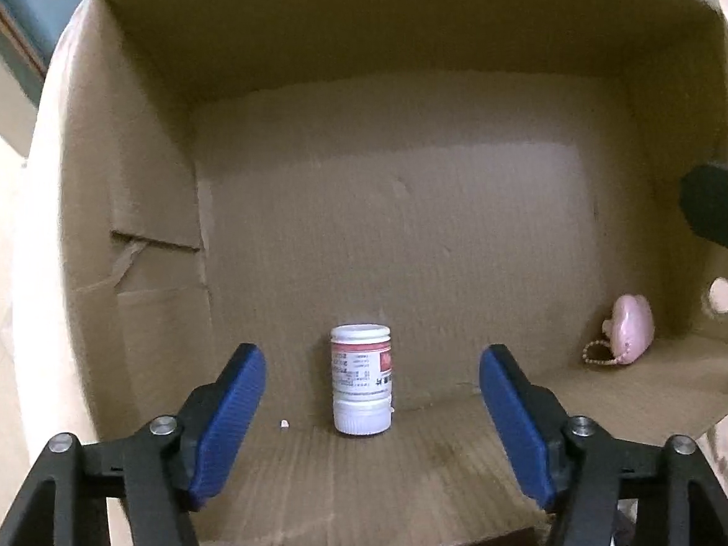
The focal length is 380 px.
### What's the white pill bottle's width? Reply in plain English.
For the white pill bottle, the width is 0.025 meters.

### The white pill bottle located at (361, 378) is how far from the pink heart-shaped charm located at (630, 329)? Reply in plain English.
The straight-line distance between the pink heart-shaped charm and the white pill bottle is 0.140 meters.

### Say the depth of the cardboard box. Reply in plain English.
From the viewpoint of this photo, the cardboard box is 0.184 meters away.

